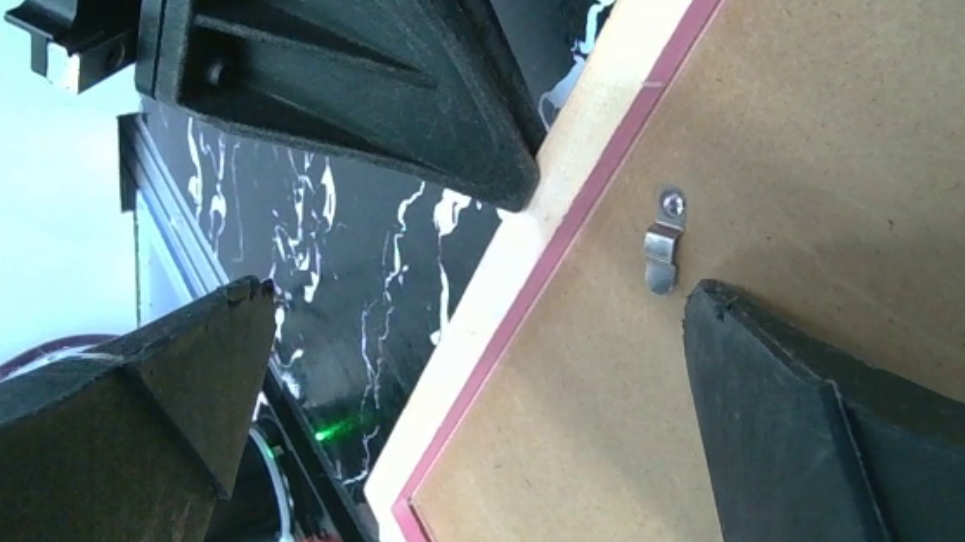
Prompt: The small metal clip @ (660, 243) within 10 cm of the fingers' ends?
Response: Yes.

